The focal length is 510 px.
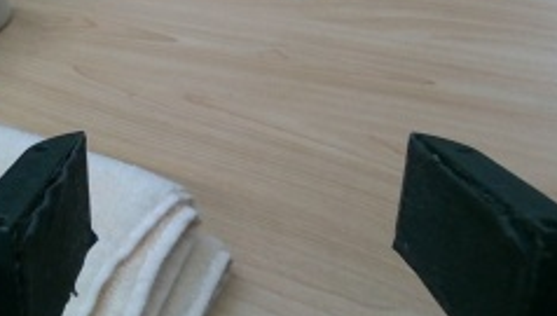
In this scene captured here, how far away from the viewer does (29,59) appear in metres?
0.347

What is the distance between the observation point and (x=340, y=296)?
22.7 centimetres

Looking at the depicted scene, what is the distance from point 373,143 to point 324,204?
5.0 centimetres

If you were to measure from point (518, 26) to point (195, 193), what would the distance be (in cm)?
24.1

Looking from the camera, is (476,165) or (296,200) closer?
(476,165)

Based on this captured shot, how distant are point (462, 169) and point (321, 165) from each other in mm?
190

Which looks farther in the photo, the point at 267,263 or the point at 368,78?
the point at 368,78

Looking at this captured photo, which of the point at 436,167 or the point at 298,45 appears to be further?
the point at 298,45

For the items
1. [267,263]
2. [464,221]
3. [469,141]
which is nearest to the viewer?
[464,221]

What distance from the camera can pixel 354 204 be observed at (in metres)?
0.259

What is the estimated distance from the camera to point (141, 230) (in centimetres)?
18.9

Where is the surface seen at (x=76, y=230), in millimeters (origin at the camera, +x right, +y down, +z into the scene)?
(-36, 13, 88)

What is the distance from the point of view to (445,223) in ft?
0.294

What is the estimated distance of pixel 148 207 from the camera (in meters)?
0.196

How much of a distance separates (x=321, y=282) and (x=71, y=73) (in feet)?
0.729

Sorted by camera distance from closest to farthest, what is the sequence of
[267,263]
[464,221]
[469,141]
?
[464,221], [267,263], [469,141]

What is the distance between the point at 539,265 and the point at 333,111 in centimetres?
23.6

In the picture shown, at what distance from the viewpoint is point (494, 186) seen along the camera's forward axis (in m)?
0.082

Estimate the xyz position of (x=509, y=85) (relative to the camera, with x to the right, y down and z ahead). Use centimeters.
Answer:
(13.1, -4.3, 31.6)

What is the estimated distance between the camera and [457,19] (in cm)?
36.2

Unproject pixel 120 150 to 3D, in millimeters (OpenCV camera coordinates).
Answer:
(-91, -4, 284)

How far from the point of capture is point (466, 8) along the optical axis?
37.2 cm
